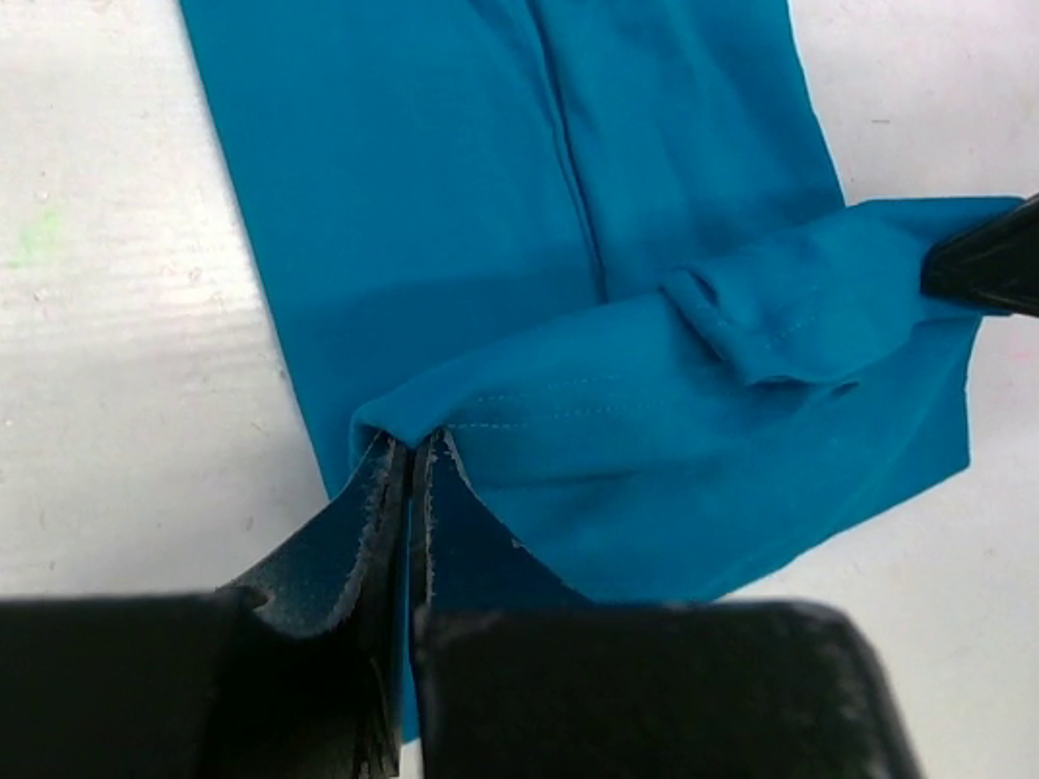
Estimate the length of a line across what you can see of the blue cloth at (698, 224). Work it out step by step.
True size: about 20.2 cm
Edges: (247, 224), (968, 224)
Apparent size = 968 - 247 = 721 px
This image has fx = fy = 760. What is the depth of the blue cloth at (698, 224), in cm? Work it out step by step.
Depth = focal length * true size / apparent size = 760 * 20.2 / 721 = 21.3 cm
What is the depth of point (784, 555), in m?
0.245
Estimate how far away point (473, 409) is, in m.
0.165
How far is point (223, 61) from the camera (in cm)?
20.6
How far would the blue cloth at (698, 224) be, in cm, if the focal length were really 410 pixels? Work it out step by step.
Depth = focal length * true size / apparent size = 410 * 20.2 / 721 = 11.5 cm
